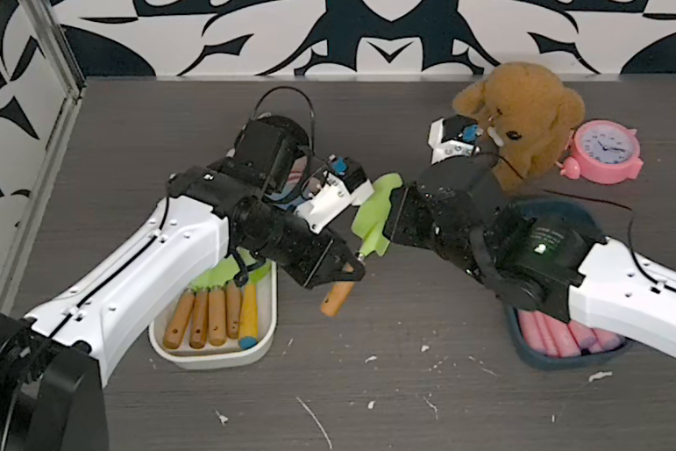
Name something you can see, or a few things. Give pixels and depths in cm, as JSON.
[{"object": "pink alarm clock", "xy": [600, 151], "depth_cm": 110.1}]
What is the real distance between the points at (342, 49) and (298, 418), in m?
0.65
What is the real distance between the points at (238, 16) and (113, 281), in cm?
73.6
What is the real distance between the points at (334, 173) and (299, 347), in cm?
29.1
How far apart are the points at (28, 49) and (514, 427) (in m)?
0.96
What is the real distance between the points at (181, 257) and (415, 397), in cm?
45.8
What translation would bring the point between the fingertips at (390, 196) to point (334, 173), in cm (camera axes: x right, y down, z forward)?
-6.6, -2.9, -3.7
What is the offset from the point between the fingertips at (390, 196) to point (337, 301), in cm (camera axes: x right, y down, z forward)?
-6.5, 13.0, 1.7
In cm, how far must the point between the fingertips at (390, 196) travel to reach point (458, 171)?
22.0
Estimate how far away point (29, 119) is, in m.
1.13
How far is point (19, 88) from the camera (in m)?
1.08
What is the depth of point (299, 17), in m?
1.16
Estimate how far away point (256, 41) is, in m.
1.20
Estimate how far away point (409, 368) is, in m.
0.89
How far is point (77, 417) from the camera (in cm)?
43.9
